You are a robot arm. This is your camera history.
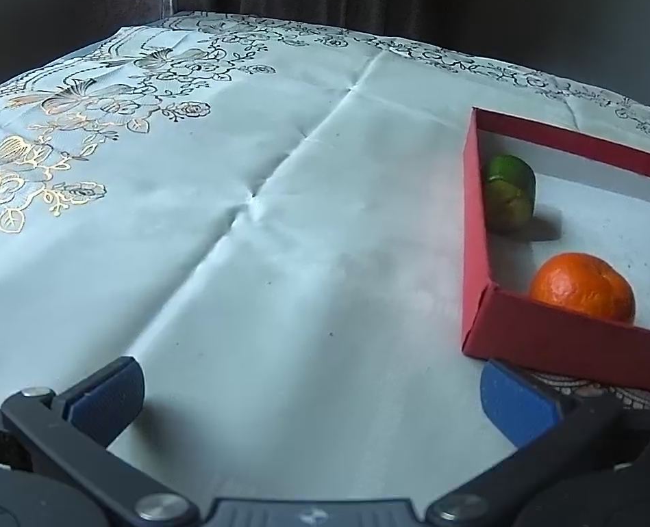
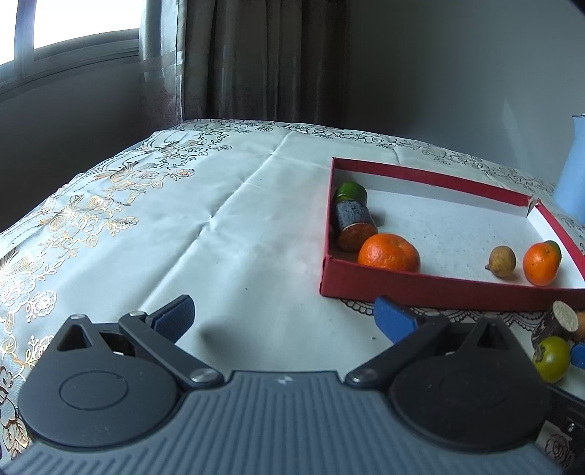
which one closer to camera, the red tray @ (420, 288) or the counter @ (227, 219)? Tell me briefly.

The nearer one is the red tray.

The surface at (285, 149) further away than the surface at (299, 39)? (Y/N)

N.

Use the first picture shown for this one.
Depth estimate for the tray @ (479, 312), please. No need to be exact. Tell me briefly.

I'd say 7 in.

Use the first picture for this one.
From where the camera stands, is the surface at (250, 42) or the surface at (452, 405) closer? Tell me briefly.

The nearer one is the surface at (452, 405).

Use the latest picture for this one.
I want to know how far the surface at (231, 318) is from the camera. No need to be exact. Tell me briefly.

Somewhere near 6 in.

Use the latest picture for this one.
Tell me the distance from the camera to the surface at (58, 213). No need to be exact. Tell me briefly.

Roughly 10 in from the viewpoint.

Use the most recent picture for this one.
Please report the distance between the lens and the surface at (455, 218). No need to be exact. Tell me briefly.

About 11 in from the camera.

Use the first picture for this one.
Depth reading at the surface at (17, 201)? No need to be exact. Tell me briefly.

Roughly 9 in.

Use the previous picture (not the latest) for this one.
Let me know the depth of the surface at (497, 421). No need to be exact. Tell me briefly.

Its depth is about 5 in.

